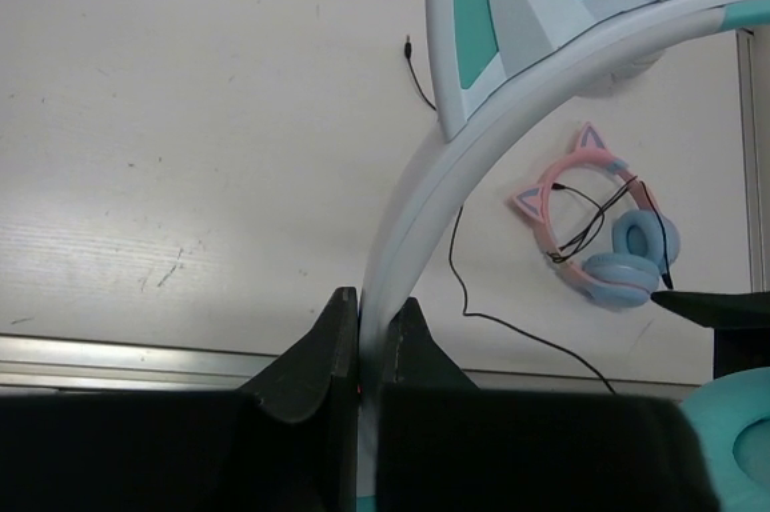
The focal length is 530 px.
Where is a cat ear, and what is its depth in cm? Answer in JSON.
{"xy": [589, 139], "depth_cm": 68.2}
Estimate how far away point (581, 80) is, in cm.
10.3
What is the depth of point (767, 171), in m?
0.877
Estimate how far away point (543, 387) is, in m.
0.631
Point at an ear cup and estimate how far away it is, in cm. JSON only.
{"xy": [633, 275], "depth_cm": 62.2}
